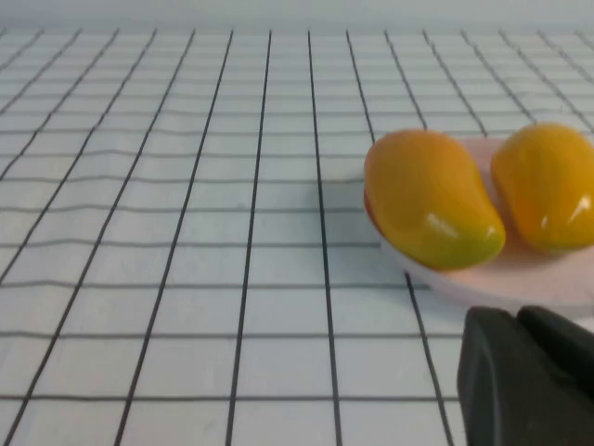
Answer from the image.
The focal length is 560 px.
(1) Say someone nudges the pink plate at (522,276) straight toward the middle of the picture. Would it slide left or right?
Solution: left
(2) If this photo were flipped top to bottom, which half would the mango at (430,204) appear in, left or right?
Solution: right
